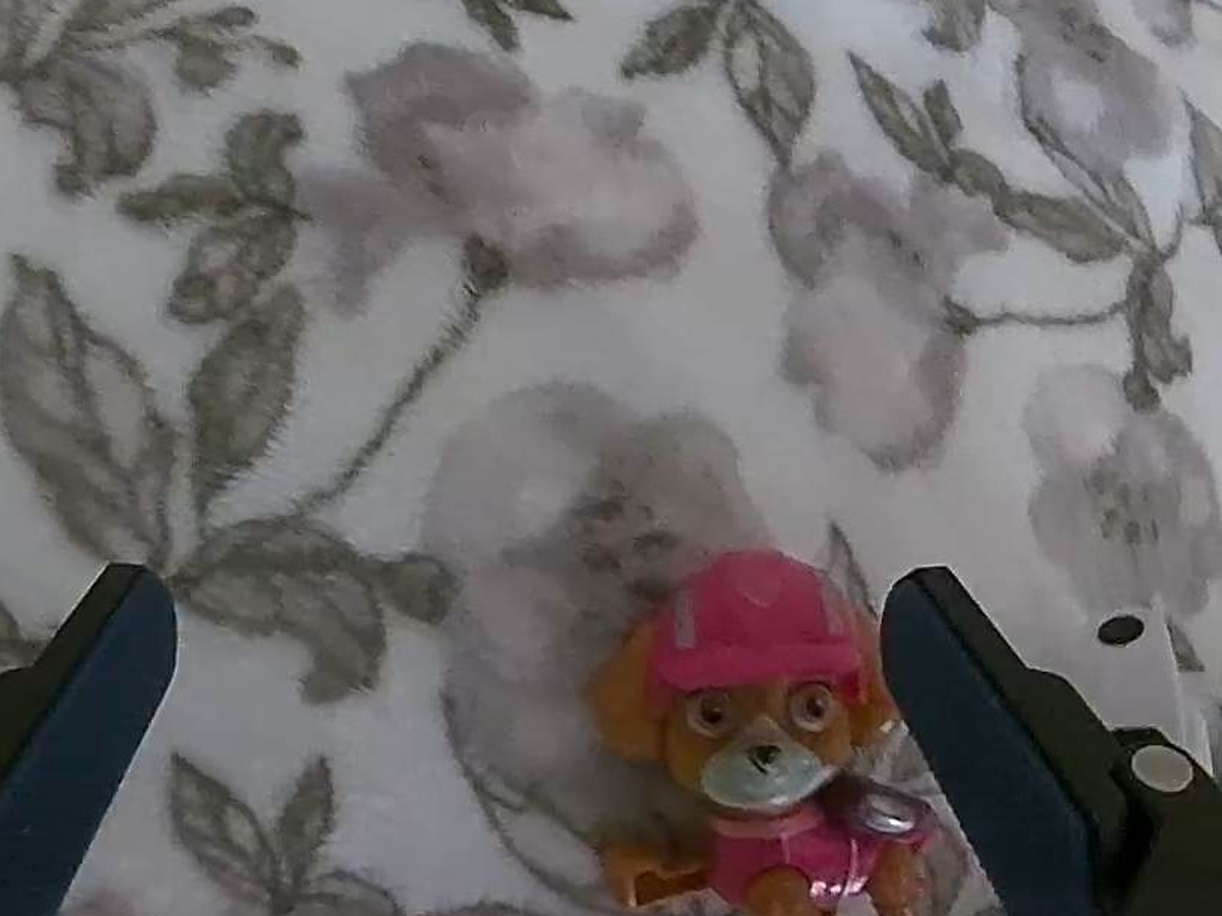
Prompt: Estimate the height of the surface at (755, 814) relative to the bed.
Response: 23 millimetres

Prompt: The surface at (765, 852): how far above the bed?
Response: 22 millimetres

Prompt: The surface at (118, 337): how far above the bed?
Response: 0 millimetres

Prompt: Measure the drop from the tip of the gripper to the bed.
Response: 20 millimetres

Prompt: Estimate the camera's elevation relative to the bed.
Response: 152 millimetres

